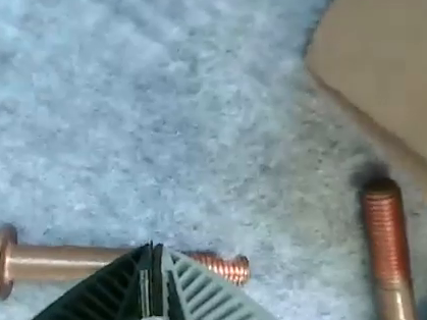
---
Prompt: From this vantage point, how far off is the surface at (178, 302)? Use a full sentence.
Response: Relative to the camera, the surface at (178, 302) sits at a depth of 0.10 m.

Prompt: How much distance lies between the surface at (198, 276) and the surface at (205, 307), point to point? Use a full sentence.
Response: Going straight from the surface at (198, 276) to the surface at (205, 307) covers 0.01 m.

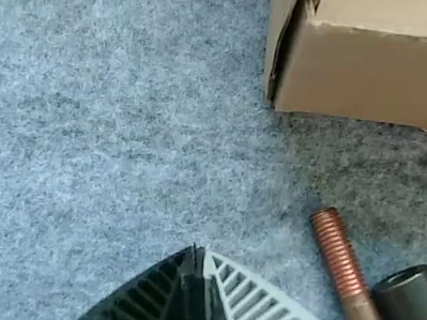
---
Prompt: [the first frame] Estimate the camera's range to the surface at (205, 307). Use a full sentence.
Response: Along the camera's viewing axis, the surface at (205, 307) is 0.10 m out.

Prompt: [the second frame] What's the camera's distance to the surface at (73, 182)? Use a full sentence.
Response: The depth of the surface at (73, 182) is 0.14 m.

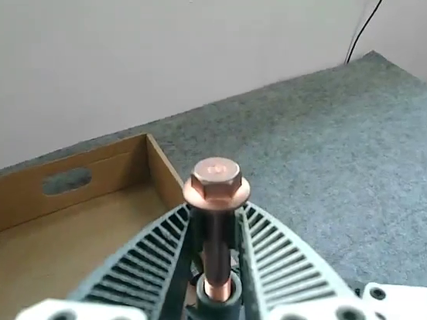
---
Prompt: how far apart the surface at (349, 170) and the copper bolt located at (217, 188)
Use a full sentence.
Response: From the surface at (349, 170) to the copper bolt located at (217, 188) it is 0.37 m.

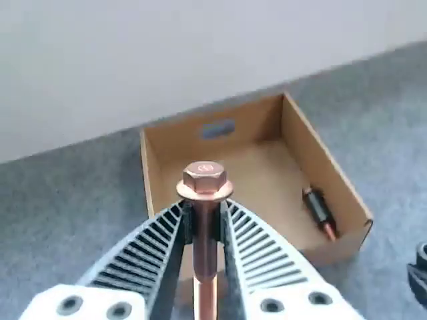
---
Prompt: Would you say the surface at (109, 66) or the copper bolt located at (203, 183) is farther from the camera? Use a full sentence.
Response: For the surface at (109, 66) versus the copper bolt located at (203, 183), the deeper object is the surface at (109, 66).

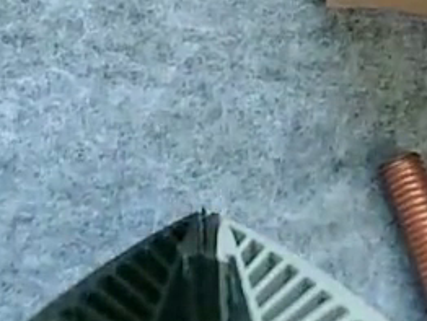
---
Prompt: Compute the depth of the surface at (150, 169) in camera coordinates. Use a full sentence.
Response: From the viewpoint of this photo, the surface at (150, 169) is 0.14 m away.

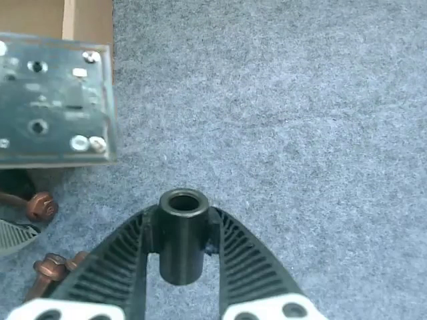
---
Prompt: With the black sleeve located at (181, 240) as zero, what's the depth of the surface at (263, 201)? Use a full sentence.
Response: The surface at (263, 201) sits deeper in the scene than the black sleeve located at (181, 240), by 0.08 m.

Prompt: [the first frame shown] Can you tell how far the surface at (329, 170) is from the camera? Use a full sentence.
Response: The surface at (329, 170) lies at roughly 0.15 m from the camera.

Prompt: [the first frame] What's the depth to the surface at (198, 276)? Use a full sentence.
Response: Seen from the camera, the surface at (198, 276) lies at a depth of 0.11 m.

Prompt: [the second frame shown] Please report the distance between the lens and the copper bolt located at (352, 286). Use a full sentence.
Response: The distance between the lens and the copper bolt located at (352, 286) is 0.13 m.

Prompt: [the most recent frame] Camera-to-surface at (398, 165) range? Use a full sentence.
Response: Along the camera's viewing axis, the surface at (398, 165) is 0.19 m out.

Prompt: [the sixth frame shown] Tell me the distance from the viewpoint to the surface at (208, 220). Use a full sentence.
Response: Looking through the camera, the surface at (208, 220) is about 0.12 m away.

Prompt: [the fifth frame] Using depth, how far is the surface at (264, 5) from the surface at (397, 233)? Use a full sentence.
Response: Measured point to point, the surface at (264, 5) and the surface at (397, 233) are 0.05 m apart.

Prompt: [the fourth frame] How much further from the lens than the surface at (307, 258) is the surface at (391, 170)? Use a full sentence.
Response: The distance from the camera to the surface at (391, 170) exceeds that to the surface at (307, 258) by 0.09 m.

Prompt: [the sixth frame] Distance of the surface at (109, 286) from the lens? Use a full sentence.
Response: The surface at (109, 286) appears at a camera distance of 0.08 m.

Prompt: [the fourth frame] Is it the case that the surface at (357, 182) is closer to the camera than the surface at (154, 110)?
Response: Yes.

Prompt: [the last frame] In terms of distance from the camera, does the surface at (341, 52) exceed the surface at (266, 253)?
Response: Yes.

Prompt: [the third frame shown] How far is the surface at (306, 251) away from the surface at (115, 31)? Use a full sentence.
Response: The estimated distance from the surface at (115, 31) to the surface at (306, 251) is 0.37 m.

